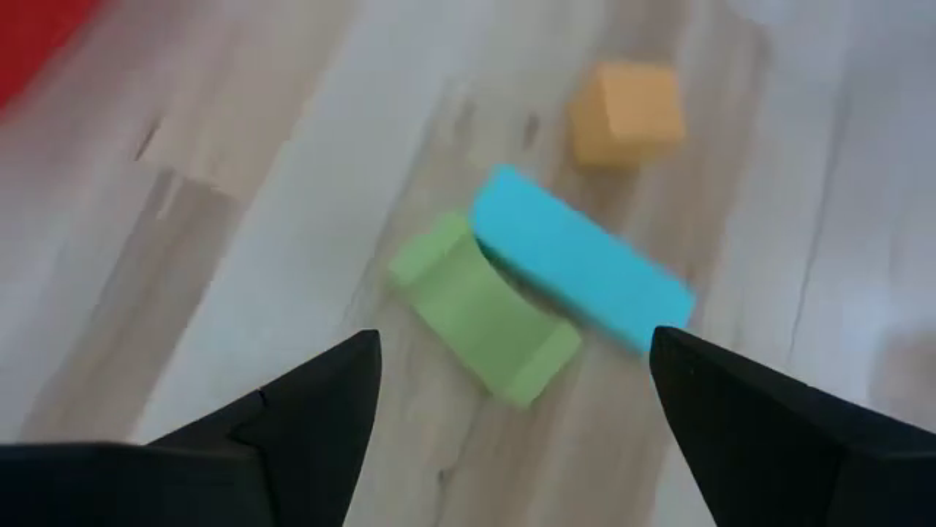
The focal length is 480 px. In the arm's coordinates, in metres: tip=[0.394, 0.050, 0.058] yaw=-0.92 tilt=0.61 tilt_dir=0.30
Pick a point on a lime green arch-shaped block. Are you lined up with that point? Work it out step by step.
Lime green arch-shaped block: at (483, 309)
Where the gripper would land if lowered vertically: (466, 358)
Error right in the image ≈ 0.006 m
Error up in the image ≈ 0.017 m
Image right, in the arm's axes = (cos(yaw), sin(yaw)) = (cos(-0.92), sin(-0.92)) = (0.606, -0.796)
Image up, in the arm's axes = (-sin(yaw), cos(yaw)) = (0.796, 0.606)
Move = error right · image right + error up · image up = 0.006 · (0.606, -0.796) + 0.017 · (0.796, 0.606) = (0.017, 0.006) m
Goal = tip + move = (0.394, 0.050) + (0.017, 0.006) = (0.411, 0.056) m
Distance to move = √(0.017² + 0.006²) = 0.018 m
Lined up (within 0.02 m)? 0.018 < 0.02, so yes
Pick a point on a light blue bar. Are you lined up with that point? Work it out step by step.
Light blue bar: at (585, 271)
Where the gripper would land if lowered vertically: (466, 358)
Error right in the image ≈ 0.042 m
Error up in the image ≈ 0.031 m
Image right, in the arm's axes = (cos(yaw), sin(yaw)) = (cos(-0.92), sin(-0.92)) = (0.606, -0.796)
Image up, in the arm's axes = (-sin(yaw), cos(yaw)) = (0.796, 0.606)
Move = error right · image right + error up · image up = 0.042 · (0.606, -0.796) + 0.031 · (0.796, 0.606) = (0.050, -0.015) m
Goal = tip + move = (0.394, 0.050) + (0.050, -0.015) = (0.444, 0.035) m
Distance to move = √(0.050² + (-0.015)²) = 0.052 m
Lined up (within 0.02 m)? 0.052 ≥ 0.02, so no
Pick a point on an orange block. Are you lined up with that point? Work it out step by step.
Orange block: at (628, 114)
Where the gripper would land if lowered vertically: (466, 358)
Error right in the image ≈ 0.054 m
Error up in the image ≈ 0.084 m
Image right, in the arm's axes = (cos(yaw), sin(yaw)) = (cos(-0.92), sin(-0.92)) = (0.606, -0.796)
Image up, in the arm's axes = (-sin(yaw), cos(yaw)) = (0.796, 0.606)
Move = error right · image right + error up · image up = 0.054 · (0.606, -0.796) + 0.084 · (0.796, 0.606) = (0.100, 0.008) m
Goal = tip + move = (0.394, 0.050) + (0.100, 0.008) = (0.494, 0.058) m
Distance to move = √(0.100² + 0.008²) = 0.100 m
Lined up (within 0.02 m)? 0.100 ≥ 0.02, so no
